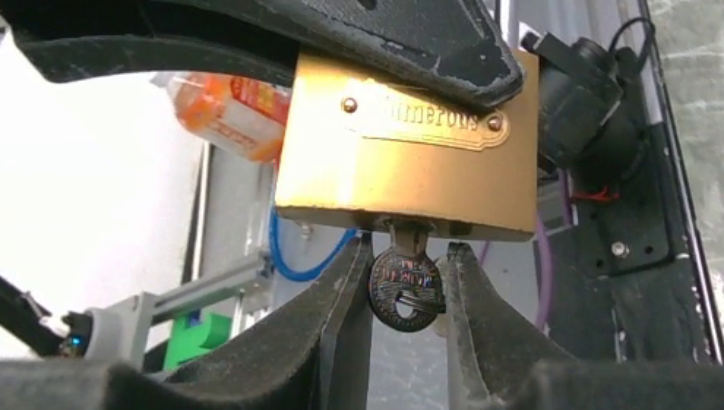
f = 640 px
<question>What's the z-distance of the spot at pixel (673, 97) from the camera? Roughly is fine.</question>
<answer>0.48 meters</answer>
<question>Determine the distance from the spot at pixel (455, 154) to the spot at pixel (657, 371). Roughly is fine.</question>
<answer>0.10 meters</answer>
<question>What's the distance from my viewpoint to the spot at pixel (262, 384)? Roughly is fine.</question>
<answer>0.07 meters</answer>
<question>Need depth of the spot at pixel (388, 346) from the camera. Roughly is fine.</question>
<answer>0.62 meters</answer>
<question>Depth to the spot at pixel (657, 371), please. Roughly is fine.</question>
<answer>0.03 meters</answer>
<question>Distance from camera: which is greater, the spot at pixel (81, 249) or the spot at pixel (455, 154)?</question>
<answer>The spot at pixel (81, 249)</answer>
